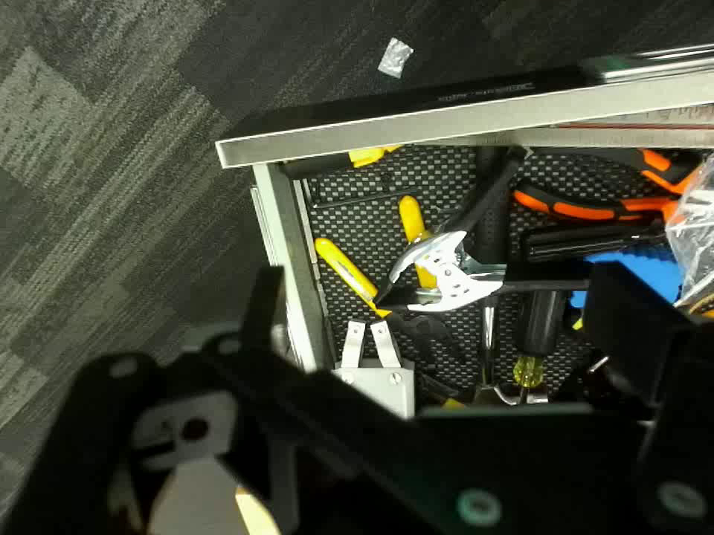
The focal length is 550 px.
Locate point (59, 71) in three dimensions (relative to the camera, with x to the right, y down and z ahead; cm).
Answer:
(-67.4, -44.4, 124.1)

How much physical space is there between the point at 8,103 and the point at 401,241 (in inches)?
50.56

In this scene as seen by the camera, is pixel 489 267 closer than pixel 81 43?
Yes

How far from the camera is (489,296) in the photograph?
1.287 feet

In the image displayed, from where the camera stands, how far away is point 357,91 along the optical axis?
1173mm

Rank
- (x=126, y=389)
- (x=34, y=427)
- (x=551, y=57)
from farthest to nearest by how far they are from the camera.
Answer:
(x=34, y=427)
(x=551, y=57)
(x=126, y=389)

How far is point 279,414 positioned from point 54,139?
144.5cm

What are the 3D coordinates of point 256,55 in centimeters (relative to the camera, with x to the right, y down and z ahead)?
(-21.3, -45.3, 116.7)

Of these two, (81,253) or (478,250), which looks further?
(81,253)

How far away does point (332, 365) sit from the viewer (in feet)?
1.47

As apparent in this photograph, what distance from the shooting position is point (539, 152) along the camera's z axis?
0.35 meters

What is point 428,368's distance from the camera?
44.4 cm

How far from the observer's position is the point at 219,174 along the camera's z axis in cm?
128.1

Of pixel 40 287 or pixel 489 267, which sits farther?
pixel 40 287

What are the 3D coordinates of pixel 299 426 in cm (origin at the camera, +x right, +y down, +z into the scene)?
(-0.9, 2.6, 8.8)

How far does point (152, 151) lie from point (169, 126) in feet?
0.25

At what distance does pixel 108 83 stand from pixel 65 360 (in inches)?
32.37

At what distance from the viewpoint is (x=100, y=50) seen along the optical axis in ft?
3.96

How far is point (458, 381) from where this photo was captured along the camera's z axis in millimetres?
449

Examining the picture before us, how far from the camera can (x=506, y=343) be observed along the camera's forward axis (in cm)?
42.5

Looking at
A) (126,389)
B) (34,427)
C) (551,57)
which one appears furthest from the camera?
(34,427)

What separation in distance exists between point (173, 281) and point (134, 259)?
0.12m

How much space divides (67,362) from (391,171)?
60.40 inches
